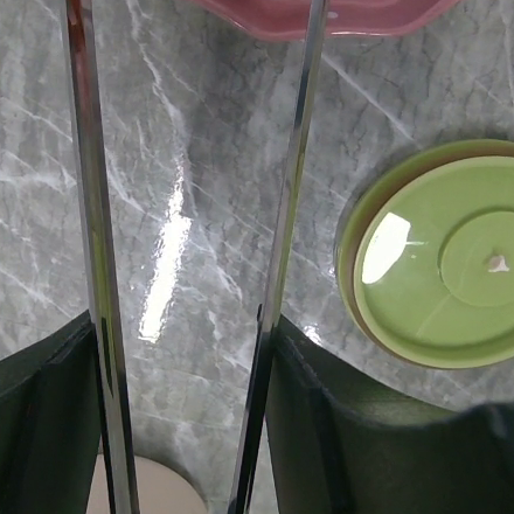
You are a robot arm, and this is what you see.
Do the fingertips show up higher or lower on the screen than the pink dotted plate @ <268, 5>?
lower
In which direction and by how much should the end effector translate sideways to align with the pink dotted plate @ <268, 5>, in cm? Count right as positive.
3
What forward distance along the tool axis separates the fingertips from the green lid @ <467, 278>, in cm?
5
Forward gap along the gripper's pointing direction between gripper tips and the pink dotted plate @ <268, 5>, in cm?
11
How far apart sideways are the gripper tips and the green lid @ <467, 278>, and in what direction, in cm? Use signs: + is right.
13
